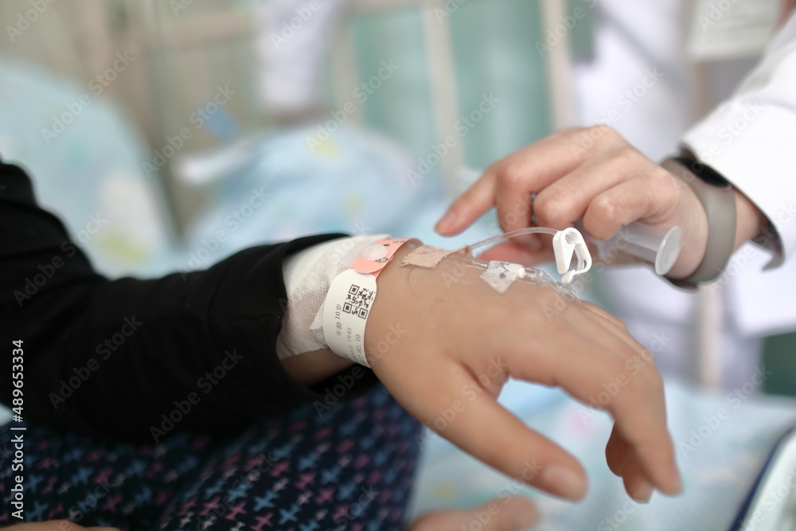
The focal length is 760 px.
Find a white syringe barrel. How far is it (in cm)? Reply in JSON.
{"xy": [645, 244], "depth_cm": 39.0}
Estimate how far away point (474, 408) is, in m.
0.281
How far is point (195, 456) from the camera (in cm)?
41.3
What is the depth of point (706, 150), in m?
0.416
